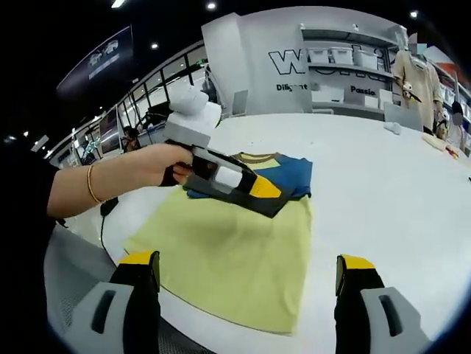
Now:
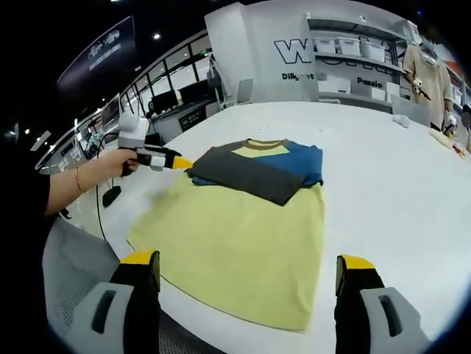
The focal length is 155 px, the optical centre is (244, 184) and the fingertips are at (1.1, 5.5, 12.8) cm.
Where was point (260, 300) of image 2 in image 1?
[248, 304]
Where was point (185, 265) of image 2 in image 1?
[180, 273]
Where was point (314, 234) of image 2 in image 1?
[301, 244]
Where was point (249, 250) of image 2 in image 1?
[239, 259]
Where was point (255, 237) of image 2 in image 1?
[245, 247]
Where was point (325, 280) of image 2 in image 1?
[311, 287]
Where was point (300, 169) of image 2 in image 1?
[290, 181]
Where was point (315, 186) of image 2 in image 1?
[303, 199]
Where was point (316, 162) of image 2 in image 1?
[306, 175]
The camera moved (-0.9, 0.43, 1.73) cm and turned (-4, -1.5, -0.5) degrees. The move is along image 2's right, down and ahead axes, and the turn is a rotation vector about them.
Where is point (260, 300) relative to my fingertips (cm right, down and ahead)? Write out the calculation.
Match in image 1: (248, 304)
Lens distortion: too large to triangulate
Depth ≈ 14.5 cm
Right of the camera ≈ 1.8 cm
Down from the camera ≈ 13.5 cm
From the fingertips = (right, down, depth) - fingertips = (1.8, 13.5, 14.5) - (1.1, 5.5, 12.8) = (0.7, 8.0, 1.7) cm
Between the fingers? no
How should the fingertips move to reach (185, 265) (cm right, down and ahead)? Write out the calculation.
Match in image 1: (180, 273)
Lens distortion: too large to triangulate
Depth ≈ 19.7 cm
Right of the camera ≈ -8.9 cm
Down from the camera ≈ 12.1 cm
From the fingertips = (right, down, depth) - fingertips = (-8.9, 12.1, 19.7) - (1.1, 5.5, 12.8) = (-10.0, 6.6, 6.9) cm
Between the fingers? no
